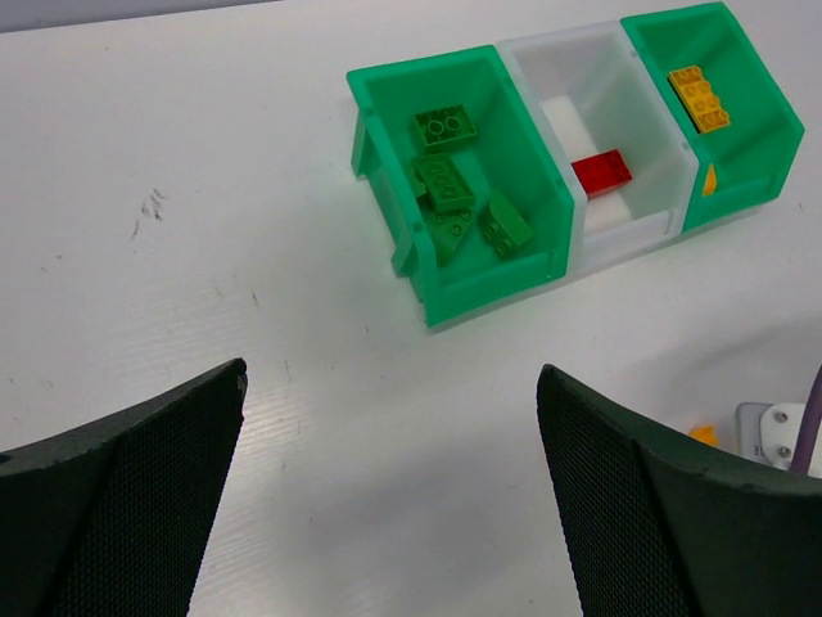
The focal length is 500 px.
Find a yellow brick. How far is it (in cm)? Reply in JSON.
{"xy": [703, 106], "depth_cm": 43.7}
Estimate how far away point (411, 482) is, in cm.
35.6
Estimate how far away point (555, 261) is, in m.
0.379
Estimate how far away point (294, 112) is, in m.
0.420
